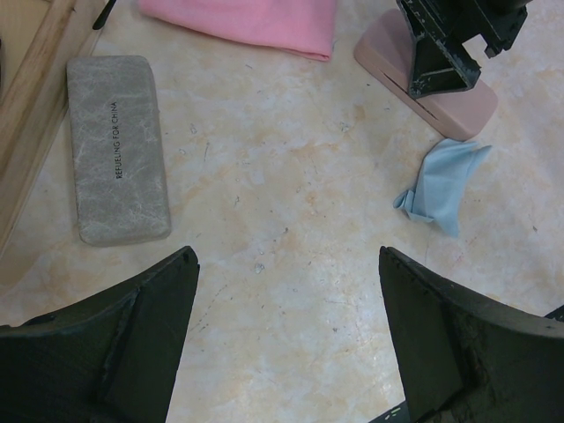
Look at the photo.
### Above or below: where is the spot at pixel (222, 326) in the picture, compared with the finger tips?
below

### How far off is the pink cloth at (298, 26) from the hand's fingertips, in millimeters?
294mm

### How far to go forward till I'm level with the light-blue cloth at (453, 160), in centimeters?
20.1cm

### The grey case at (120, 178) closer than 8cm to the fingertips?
no

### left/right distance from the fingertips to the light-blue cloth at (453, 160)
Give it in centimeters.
right: 17.7cm

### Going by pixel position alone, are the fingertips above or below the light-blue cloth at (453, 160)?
below

